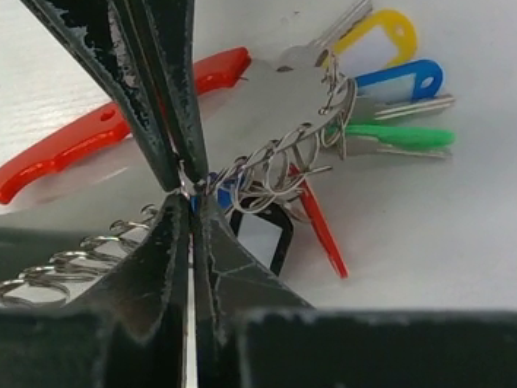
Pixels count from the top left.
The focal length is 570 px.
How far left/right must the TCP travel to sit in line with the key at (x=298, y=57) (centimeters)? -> 4.0 cm right.
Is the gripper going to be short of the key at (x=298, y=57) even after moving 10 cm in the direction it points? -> No.
